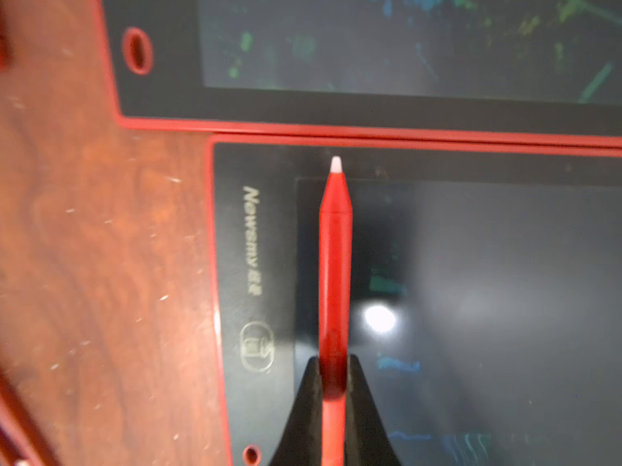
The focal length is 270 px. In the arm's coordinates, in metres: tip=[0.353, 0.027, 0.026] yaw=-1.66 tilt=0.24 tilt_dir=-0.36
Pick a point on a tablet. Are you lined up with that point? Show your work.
Tablet: pixel (545, 339)
Spot straight below the gripper: (338, 351)
Offset right in the picture ~ 0.082 m
Offset up in the picture ~ 0.003 m
Picture right, in the arm's axes = (cos(yaw), sin(yaw)) = (cos(-1.66), sin(-1.66)) = (-0.089, -0.996)
Picture up, in the arm's axes = (-sin(yaw), cos(yaw)) = (0.996, -0.089)
Move = offset right * picture right + offset up * picture up = 0.082 * (-0.089, -0.996) + 0.003 * (0.996, -0.089) = (-0.004, -0.082) m
New position = tip + move = (0.353, 0.027) + (-0.004, -0.082) = (0.349, -0.055) m
Distance to move = sqrt((-0.004)**2 + (-0.082)**2) = 0.082 m
Lined up (within 0.02 m)? 0.082 >= 0.02, so no
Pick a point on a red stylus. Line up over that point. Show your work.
Red stylus: pixel (336, 203)
Spot straight below the gripper: (338, 351)
Offset right in the picture ~ -0.001 m
Offset up in the picture ~ 0.058 m
Picture right, in the arm's axes = (cos(yaw), sin(yaw)) = (cos(-1.66), sin(-1.66)) = (-0.089, -0.996)
Picture up, in the arm's axes = (-sin(yaw), cos(yaw)) = (0.996, -0.089)
Move = offset right * picture right + offset up * picture up = -0.001 * (-0.089, -0.996) + 0.058 * (0.996, -0.089) = (0.058, -0.004) m
New position = tip + move = (0.353, 0.027) + (0.058, -0.004) = (0.411, 0.023) m
Distance to move = sqrt(0.058**2 + (-0.004)**2) = 0.058 m
Lined up before moving (within 0.02 m)? 0.058 >= 0.02, so no
